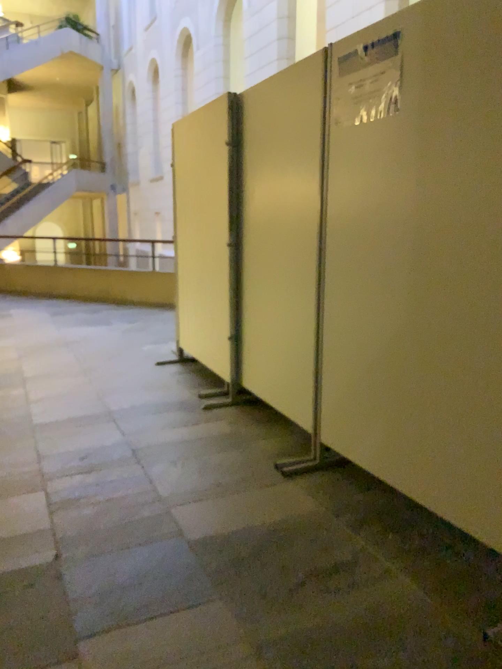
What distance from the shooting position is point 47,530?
86.3 inches

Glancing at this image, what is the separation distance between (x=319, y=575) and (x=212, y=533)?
46 centimetres

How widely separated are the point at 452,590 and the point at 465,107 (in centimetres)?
156

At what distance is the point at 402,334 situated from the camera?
6.98ft

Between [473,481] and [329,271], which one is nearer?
[473,481]

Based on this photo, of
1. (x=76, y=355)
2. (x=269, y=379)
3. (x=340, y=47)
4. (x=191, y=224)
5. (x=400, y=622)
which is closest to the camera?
(x=400, y=622)

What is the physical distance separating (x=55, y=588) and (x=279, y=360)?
1.64m

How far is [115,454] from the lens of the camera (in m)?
2.89

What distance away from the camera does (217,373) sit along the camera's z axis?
12.9ft

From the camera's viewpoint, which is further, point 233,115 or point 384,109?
point 233,115

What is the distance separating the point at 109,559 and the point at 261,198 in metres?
2.01

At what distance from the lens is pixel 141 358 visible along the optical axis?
4.82 metres

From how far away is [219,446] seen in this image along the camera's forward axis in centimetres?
299

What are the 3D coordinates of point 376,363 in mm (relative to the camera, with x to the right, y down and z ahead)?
(516, 147, 2289)

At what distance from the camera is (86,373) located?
14.3 feet

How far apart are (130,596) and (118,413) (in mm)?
1791

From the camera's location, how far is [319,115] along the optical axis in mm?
2523

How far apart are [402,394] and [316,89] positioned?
1413 mm

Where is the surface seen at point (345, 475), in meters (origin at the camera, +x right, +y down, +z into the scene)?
(0.45, 0.70, 2.64)

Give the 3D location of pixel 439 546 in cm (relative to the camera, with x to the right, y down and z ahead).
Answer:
(71, 82, 209)

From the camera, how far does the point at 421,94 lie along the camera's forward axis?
1.94 m

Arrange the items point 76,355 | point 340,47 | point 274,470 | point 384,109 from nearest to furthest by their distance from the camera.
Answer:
1. point 384,109
2. point 340,47
3. point 274,470
4. point 76,355

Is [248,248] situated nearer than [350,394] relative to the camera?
No
